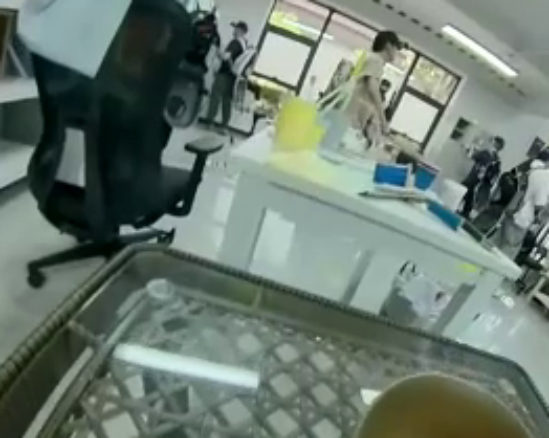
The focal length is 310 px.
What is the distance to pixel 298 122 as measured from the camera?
0.594 meters

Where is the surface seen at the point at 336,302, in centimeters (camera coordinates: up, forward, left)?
(-11.0, 40.6, -8.1)

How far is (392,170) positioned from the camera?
0.725 meters

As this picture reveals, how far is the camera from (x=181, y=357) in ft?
0.901

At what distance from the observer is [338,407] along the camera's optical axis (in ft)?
0.850

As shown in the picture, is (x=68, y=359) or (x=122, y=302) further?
(x=122, y=302)

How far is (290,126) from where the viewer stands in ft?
1.958

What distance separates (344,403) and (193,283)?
0.729ft

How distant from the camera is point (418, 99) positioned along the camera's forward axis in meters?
4.860

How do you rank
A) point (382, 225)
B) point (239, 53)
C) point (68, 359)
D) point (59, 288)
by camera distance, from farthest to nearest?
point (239, 53), point (59, 288), point (382, 225), point (68, 359)

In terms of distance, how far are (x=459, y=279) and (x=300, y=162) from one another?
38.8 cm

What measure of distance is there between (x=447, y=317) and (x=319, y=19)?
5311mm

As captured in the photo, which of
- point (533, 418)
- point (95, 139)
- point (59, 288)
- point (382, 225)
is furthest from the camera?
point (59, 288)

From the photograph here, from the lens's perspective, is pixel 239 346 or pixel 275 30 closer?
pixel 239 346

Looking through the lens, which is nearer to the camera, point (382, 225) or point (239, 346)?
point (239, 346)

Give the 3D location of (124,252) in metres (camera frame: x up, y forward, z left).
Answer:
(-0.034, 0.377, 0.180)

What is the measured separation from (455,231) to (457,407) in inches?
22.36

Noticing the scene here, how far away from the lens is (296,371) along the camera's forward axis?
0.958 ft

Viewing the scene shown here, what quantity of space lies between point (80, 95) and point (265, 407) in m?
0.897

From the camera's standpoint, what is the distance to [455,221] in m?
0.593

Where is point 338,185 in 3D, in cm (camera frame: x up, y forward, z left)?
(6.1, 55.6, -10.9)

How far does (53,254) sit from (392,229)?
1.231 m

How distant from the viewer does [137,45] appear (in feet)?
2.443
